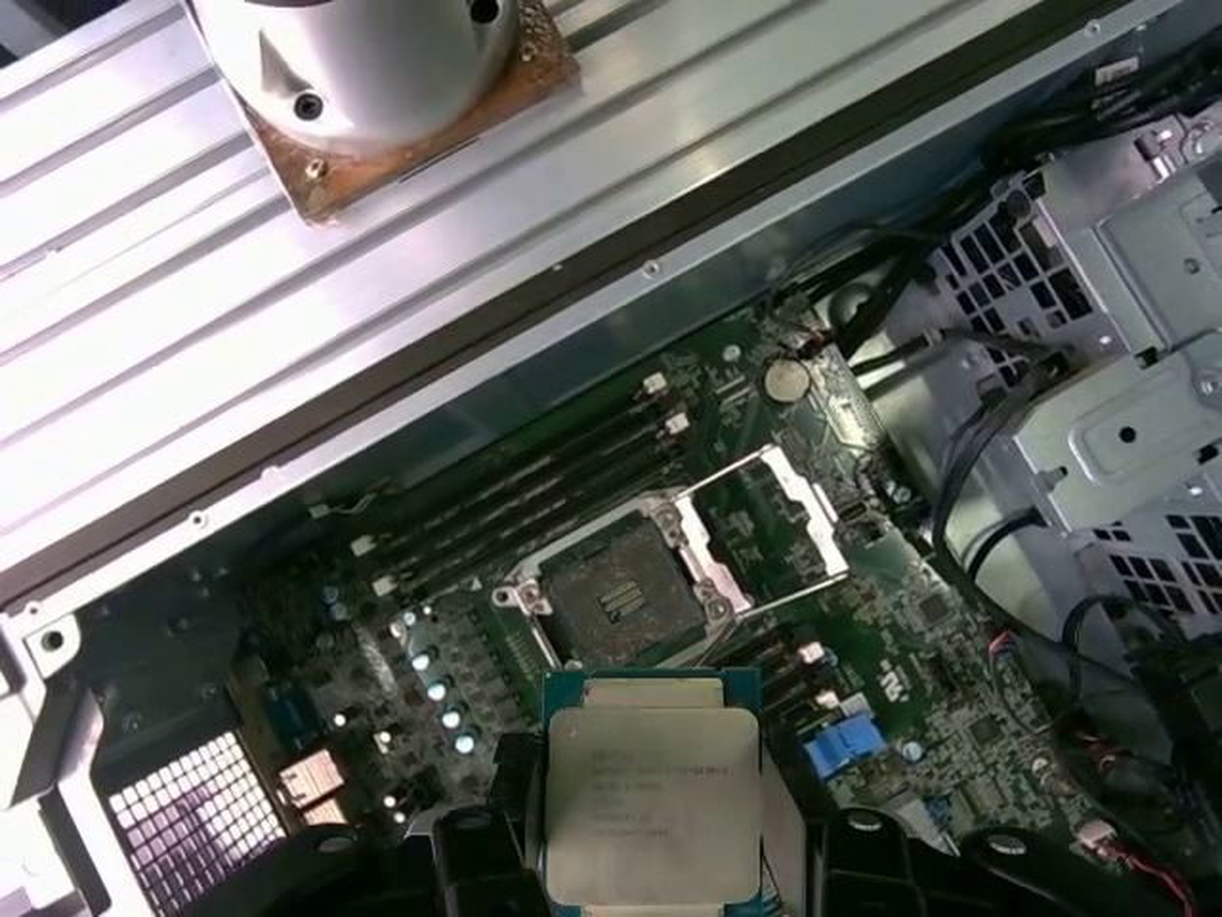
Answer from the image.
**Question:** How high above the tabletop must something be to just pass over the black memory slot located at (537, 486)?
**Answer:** 0.8 inches.

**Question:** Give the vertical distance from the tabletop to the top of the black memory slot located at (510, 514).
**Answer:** 0.8 inches.

